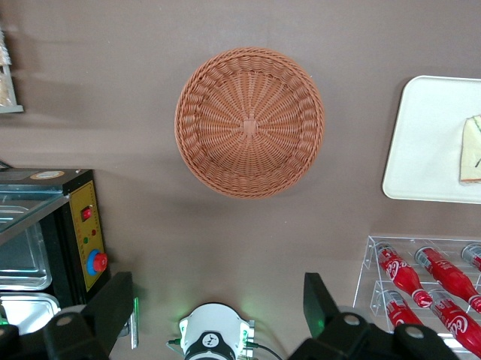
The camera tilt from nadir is 18 degrees.
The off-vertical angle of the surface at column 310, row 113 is 34 degrees.
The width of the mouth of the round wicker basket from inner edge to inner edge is 27.5 cm.
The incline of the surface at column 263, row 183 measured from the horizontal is 51 degrees.
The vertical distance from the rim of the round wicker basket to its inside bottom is 4.3 cm.
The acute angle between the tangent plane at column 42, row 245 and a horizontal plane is 27 degrees.
